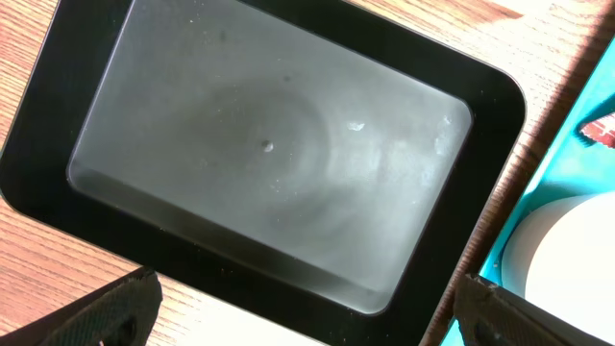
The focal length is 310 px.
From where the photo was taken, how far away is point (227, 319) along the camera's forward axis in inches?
9.07

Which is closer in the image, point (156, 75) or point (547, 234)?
point (547, 234)

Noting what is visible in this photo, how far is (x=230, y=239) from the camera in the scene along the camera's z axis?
0.226 meters

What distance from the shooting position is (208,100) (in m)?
0.221

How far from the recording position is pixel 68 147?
0.722 ft

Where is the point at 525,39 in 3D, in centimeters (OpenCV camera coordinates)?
(15.0, -9.3, 21.5)

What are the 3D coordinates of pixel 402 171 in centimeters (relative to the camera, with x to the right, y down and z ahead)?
(6.6, -0.2, 22.0)

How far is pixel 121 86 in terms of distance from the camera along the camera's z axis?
0.222m

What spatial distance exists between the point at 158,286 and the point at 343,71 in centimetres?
17.7

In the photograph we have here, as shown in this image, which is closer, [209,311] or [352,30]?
[352,30]

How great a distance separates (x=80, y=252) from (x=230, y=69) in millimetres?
175

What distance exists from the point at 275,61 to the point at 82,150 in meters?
0.154

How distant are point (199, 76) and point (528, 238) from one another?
0.246m

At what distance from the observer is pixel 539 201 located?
0.217m

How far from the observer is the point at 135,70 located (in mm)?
221

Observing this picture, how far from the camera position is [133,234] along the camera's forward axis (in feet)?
0.687

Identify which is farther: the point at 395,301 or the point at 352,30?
the point at 395,301

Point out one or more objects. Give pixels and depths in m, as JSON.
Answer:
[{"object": "black tray", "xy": [500, 106], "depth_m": 0.191}]
